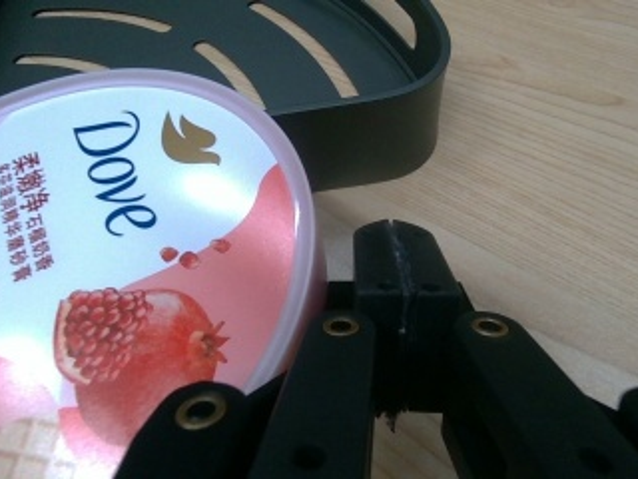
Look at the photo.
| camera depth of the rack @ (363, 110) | 134 mm |
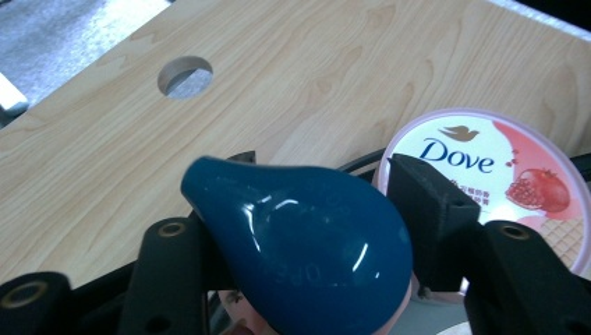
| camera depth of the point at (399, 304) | 70 mm |
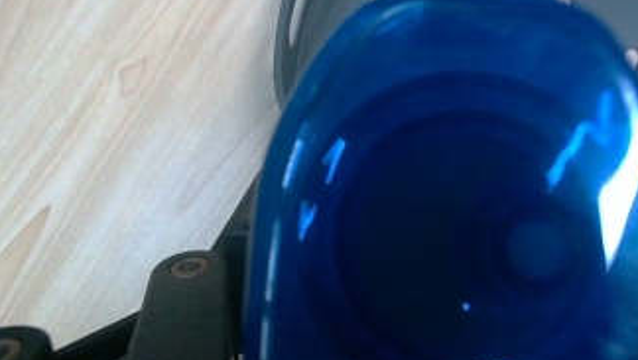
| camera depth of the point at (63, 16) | 220 mm |
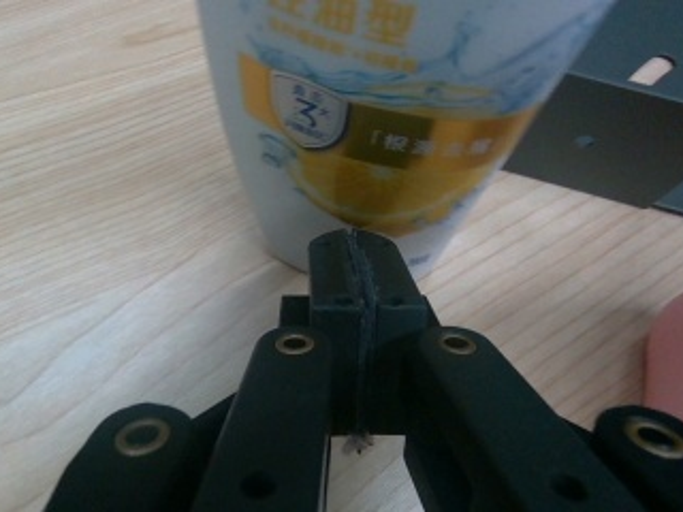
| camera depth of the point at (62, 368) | 111 mm |
